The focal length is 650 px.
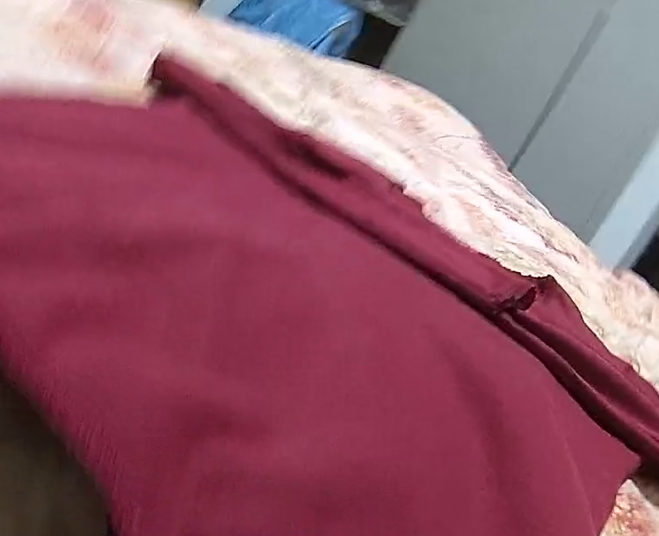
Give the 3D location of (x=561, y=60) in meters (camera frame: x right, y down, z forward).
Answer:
(1.115, -1.012, 2.872)

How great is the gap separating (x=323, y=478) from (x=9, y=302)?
4.12 inches

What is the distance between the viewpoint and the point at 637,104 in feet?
8.988

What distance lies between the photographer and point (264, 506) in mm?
162

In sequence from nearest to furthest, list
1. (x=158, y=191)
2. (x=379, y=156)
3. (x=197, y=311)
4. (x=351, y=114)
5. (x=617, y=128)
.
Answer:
1. (x=197, y=311)
2. (x=158, y=191)
3. (x=379, y=156)
4. (x=351, y=114)
5. (x=617, y=128)

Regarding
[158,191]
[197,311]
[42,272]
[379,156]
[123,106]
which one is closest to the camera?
[42,272]

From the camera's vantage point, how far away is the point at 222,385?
19.6 cm

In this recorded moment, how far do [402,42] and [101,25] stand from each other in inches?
107.07

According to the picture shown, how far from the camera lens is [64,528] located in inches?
6.13

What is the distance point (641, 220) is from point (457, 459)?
9.605 feet

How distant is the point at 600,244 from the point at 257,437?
298.7 centimetres

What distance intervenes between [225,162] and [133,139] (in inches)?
2.82

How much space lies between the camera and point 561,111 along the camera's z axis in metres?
2.893

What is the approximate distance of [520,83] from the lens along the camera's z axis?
2.963 metres

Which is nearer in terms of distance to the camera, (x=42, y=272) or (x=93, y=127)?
(x=42, y=272)

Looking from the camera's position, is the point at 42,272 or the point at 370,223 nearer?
the point at 42,272

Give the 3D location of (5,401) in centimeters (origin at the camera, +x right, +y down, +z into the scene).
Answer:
(-9.6, 3.8, 17.4)

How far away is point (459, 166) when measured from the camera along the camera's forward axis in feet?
4.825

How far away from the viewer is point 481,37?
9.927 feet

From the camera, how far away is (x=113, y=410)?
158 mm

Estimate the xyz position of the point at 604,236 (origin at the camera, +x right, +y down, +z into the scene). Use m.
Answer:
(1.276, -0.197, 2.859)

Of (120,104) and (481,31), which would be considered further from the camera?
(481,31)

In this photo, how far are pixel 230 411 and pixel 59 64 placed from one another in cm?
39.4
